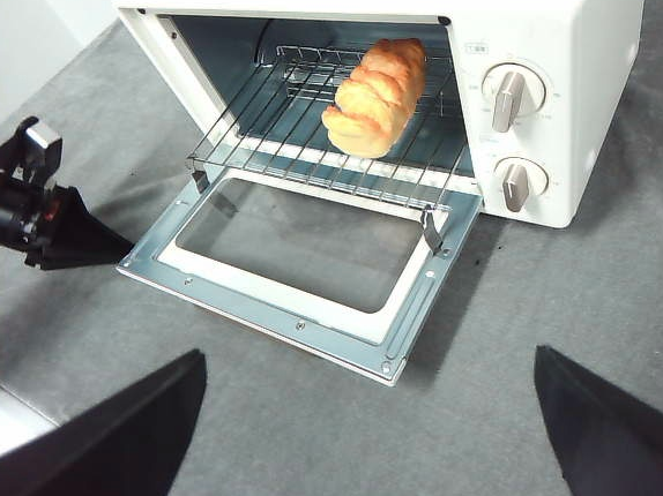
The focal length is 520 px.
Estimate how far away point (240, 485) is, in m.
0.37
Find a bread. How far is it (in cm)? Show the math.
Pixel: (377, 99)
Edge pixels: (350, 77), (411, 114)
Span in the image = sqrt((411 - 350)^2 + (114 - 77)^2) = 71 px
Real span: about 5.6 cm
Depth = focal length * real span / span in the image = 520 * 5.6 / 71 = 41.0 cm
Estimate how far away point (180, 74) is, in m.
0.48
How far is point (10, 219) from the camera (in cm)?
42.5
